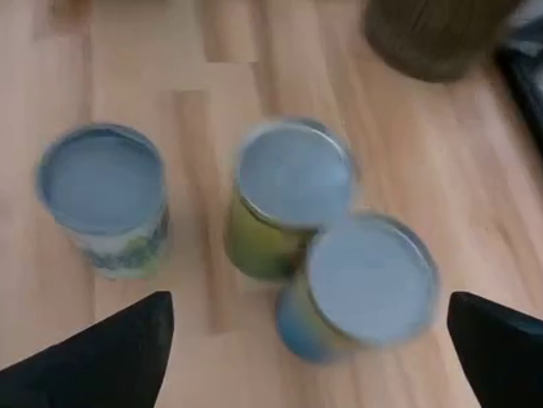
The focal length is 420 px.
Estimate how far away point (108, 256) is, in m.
0.24
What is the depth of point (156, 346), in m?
0.09
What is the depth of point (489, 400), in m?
0.09
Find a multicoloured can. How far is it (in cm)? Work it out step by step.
Pixel: (294, 172)
Edges: (235, 191), (348, 210)
Size in the image = sqrt((348 - 235)**2 + (210 - 191)**2) = 115 px
Physical size ~ 6.1 cm
Distance from the camera = focal length * physical size / size in the image = 420 * 6.1 / 115 = 22.3 cm
